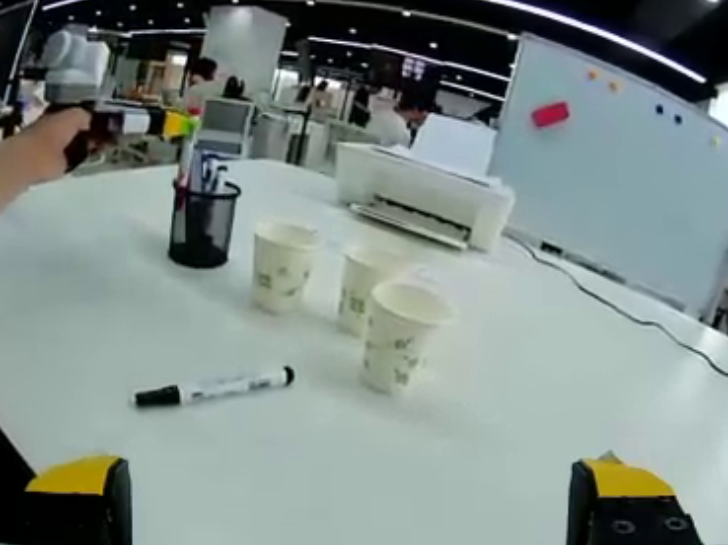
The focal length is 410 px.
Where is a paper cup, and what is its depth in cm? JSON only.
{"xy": [393, 332], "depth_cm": 33.7}
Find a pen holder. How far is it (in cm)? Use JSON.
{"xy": [200, 239], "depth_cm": 48.6}
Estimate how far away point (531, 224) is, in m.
1.171
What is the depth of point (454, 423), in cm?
34.3
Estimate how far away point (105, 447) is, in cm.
22.3
